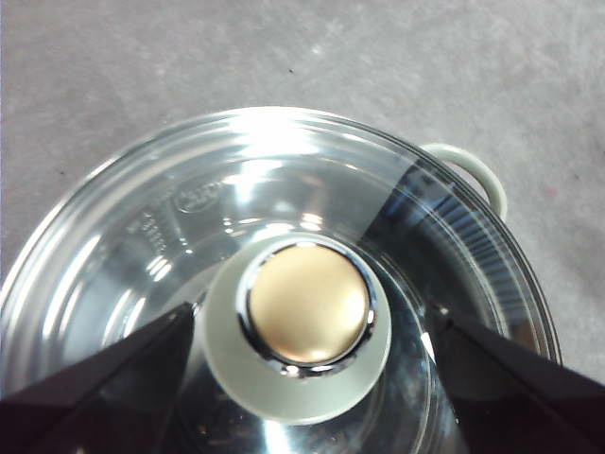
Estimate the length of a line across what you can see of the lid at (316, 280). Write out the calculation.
Actual size ≈ 24.1 cm
Edge pixels: (7, 280), (534, 280)
Apparent size = 534 - 7 = 527 px
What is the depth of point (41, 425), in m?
0.068
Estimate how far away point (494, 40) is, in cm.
49.7
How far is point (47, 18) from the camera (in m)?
0.432
